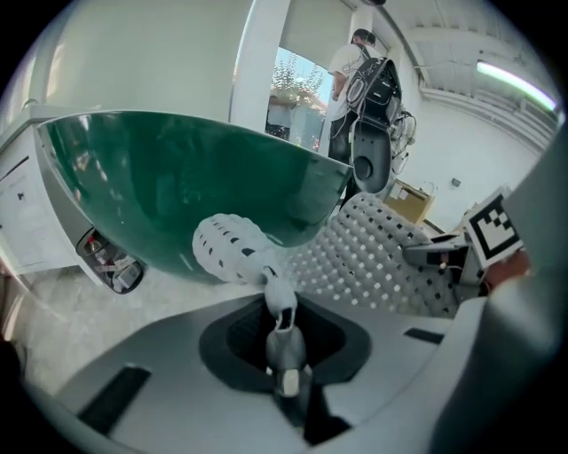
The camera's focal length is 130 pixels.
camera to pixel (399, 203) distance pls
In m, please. ~1.282 metres
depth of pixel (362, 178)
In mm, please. ~743 millimetres
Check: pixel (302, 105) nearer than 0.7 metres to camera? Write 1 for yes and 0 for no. 0
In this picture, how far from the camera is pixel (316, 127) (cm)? ~122.4 centimetres
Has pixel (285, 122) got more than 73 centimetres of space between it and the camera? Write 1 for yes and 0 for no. 1
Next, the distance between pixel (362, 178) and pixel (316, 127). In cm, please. ~92.7 centimetres
